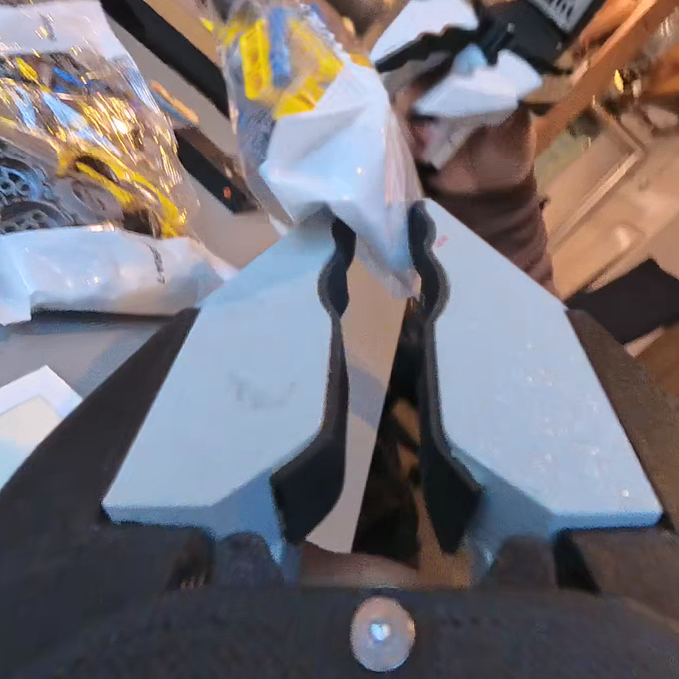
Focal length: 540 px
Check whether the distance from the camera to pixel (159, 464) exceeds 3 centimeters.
Yes
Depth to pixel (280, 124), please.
Approximately 10.2 centimeters
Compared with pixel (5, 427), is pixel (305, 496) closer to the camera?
Yes
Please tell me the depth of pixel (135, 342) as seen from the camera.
Approximately 31.2 centimeters
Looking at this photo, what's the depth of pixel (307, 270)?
Approximately 10.4 centimeters
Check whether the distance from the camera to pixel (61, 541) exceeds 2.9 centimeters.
Yes
